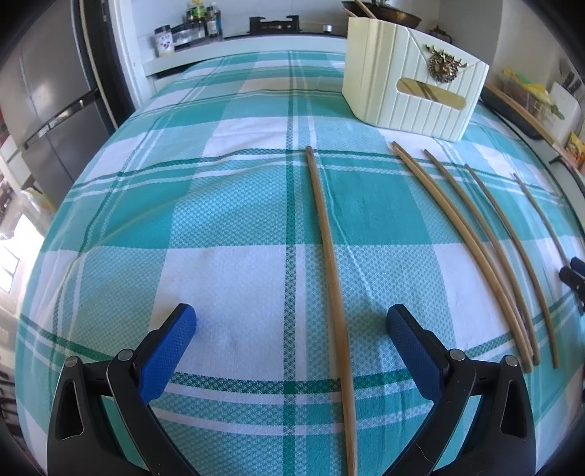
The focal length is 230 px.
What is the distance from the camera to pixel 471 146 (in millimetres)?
220

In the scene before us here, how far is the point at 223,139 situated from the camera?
0.199 meters

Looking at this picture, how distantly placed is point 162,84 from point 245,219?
71.3 cm

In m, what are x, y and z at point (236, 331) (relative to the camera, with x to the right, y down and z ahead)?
(-0.028, 0.045, 0.106)

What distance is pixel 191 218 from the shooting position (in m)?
0.144

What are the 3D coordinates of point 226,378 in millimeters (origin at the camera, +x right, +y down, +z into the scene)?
(-31, 65, 92)

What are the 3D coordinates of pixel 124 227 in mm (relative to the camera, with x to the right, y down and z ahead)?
(-128, -12, 140)

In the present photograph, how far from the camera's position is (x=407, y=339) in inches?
3.23

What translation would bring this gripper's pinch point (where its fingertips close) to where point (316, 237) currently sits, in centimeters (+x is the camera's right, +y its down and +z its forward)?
(1.6, -3.8, 0.6)

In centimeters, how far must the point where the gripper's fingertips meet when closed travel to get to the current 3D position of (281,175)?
9.3

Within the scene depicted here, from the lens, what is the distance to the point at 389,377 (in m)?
0.091

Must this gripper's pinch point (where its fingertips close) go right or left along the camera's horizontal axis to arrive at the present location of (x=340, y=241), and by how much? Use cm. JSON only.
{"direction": "right", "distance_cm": 3.0}

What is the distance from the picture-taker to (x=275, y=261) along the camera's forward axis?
127 millimetres

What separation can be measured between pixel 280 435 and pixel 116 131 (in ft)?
1.398

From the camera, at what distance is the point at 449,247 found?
13.2 cm

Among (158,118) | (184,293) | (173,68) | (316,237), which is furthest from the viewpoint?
(173,68)

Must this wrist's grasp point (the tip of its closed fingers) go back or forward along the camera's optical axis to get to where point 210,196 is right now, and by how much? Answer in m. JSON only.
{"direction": "forward", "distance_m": 0.023}

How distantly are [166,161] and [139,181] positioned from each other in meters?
0.033

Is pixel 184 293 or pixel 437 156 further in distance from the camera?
pixel 437 156

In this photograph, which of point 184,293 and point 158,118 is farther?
point 158,118

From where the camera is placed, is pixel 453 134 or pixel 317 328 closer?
pixel 317 328

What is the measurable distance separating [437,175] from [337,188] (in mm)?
109

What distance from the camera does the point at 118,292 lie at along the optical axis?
4.44 inches

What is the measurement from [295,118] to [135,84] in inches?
24.25

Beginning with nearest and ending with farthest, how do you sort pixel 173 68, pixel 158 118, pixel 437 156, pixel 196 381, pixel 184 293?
pixel 196 381 < pixel 184 293 < pixel 437 156 < pixel 158 118 < pixel 173 68

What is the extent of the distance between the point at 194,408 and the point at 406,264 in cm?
14.3

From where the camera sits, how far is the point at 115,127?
0.525 meters
